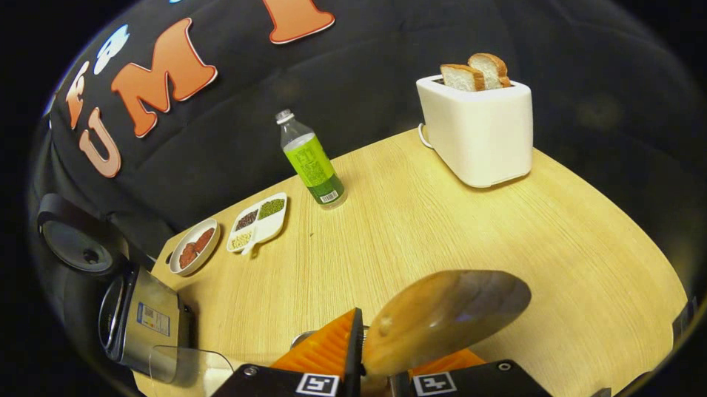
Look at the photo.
### Work out how far the surface at (x=377, y=303) is from the camera's viewpoint. Measure in millimetres. Leave out the unit.
234

### Estimate depth: the table at (x=564, y=255). Measure in millimetres. Leave out the unit.
170

### How far away from the viewer does the surface at (x=433, y=168) sit? Measure in millimetres. Leave out the unit.
395

### How far is the surface at (x=192, y=282) from where the picture was taken? Measure in millimetres. Leave out the unit.
419

### Determine the additional camera distance of the surface at (x=525, y=72) over the surface at (x=497, y=148). Measure in millimetres. Leave out the unit.
180

### How far does the surface at (x=431, y=139) lie from the point of view of this shot? Measure in millimetres. Leave out the unit.
410

### Compute the norm of the vector from the table at (x=564, y=255) to the surface at (x=497, y=148). Measure in millimetres. Leave out the unit.
168

